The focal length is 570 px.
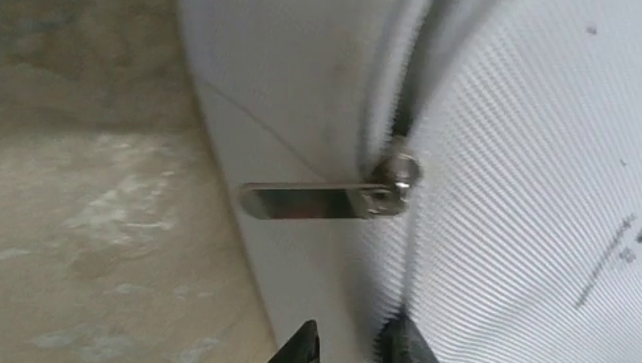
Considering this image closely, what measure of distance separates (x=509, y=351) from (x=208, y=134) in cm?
11.4

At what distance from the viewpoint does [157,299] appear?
202 mm

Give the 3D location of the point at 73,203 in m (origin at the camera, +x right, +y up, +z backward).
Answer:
(-0.069, -0.007, -0.169)

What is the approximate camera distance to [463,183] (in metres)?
0.119

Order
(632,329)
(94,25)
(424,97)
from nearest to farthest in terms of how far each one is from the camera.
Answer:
(424,97), (94,25), (632,329)

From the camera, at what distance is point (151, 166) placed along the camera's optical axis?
17.7 cm

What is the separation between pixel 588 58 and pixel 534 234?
0.046 metres

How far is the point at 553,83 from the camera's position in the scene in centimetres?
11.7

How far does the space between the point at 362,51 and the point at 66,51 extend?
84 mm

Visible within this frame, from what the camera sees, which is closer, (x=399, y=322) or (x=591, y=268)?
(x=399, y=322)

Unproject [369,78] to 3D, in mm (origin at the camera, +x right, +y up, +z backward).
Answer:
(9, 19, -105)

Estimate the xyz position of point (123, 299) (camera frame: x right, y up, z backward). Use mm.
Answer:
(-65, -39, -194)

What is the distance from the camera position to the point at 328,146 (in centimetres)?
11.8

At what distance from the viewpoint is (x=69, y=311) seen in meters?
0.185

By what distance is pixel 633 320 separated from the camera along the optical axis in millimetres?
208

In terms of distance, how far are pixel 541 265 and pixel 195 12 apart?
0.374ft

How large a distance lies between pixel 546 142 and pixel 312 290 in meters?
0.071

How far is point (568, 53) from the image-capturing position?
0.379 ft

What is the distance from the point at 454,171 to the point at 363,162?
2.0 cm

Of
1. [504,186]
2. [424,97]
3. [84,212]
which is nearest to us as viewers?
[424,97]

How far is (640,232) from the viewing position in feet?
0.564

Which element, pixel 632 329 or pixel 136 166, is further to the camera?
pixel 632 329
